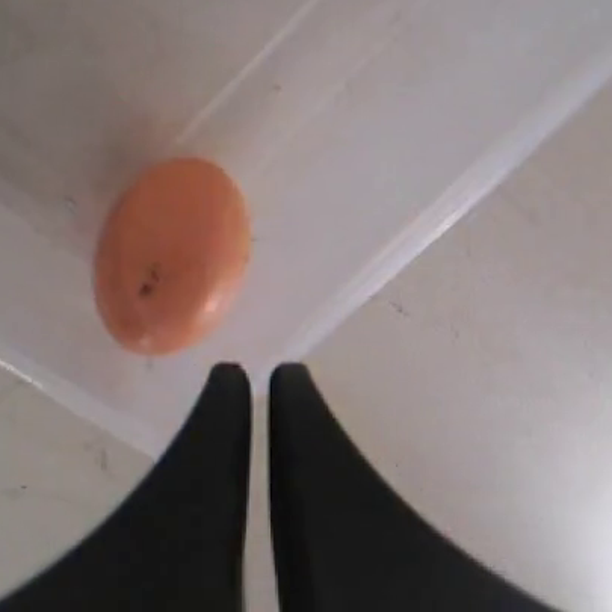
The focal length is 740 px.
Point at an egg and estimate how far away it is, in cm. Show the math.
Position in the image: (171, 256)
Edges: (139, 353), (203, 159)
Size in pixels = sqrt((203 - 139)^2 + (353 - 159)^2) = 204 px
Actual size ≈ 5.6 cm
Distance = focal length * actual size / size in pixels = 740 * 5.6 / 204 = 20.3 cm
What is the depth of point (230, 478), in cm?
8.5
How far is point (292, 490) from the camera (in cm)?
8.6
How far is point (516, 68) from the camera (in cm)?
24.4
